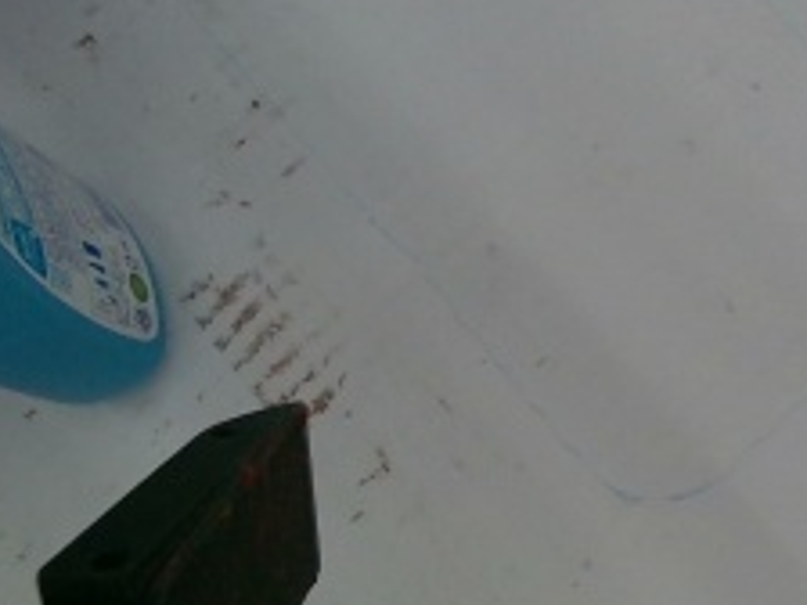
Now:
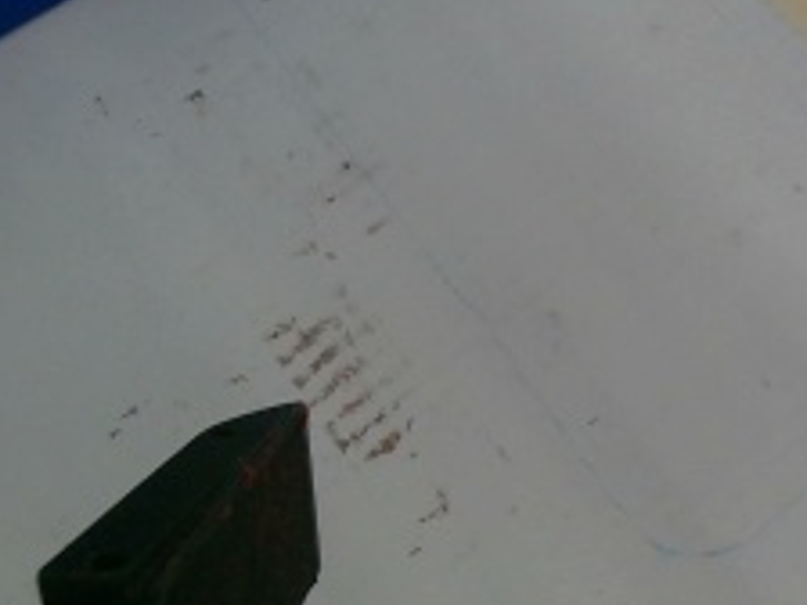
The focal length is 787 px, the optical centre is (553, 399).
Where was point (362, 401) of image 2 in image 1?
[289, 359]
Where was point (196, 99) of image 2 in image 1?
[87, 44]
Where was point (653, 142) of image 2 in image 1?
[592, 48]
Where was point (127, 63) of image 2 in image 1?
[9, 9]
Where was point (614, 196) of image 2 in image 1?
[551, 112]
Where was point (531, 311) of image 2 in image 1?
[466, 247]
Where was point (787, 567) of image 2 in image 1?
[763, 505]
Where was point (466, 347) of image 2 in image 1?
[398, 292]
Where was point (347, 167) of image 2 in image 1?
[256, 105]
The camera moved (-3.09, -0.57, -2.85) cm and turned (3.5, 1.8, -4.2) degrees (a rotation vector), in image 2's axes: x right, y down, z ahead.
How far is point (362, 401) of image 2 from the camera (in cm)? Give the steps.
Same point in image 1: (289, 359)
Lens distortion: small
Corrected for the turn = (289, 359) rotated by (-3.5, -1.8, 4.2) degrees = (264, 387)
Disparity in x = 264 - 362 = -98 px
Pixels from centre = 264 - 553 = -289 px
Depth = (focal length * move right - pixels from centre * move ahead) / disparity = (787 * (-3.09) - (-289) * (-2.85)) / (-98) = (-2431.83 - 823.65) / (-98) = -3255.48 / (-98) = 33.2 cm
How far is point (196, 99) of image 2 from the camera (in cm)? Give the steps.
Same point in image 1: (87, 44)
Lens distortion: small
Corrected for the turn = (87, 44) rotated by (-3.5, -1.8, 4.2) degrees = (92, 61)
Disparity in x = 92 - 196 = -104 px
Pixels from centre = 92 - 553 = -461 px
Depth = (focal length * move right - pixels from centre * move ahead) / disparity = (787 * (-3.09) - (-461) * (-2.85)) / (-104) = (-2431.83 - 1313.85) / (-104) = -3745.68 / (-104) = 36.0 cm
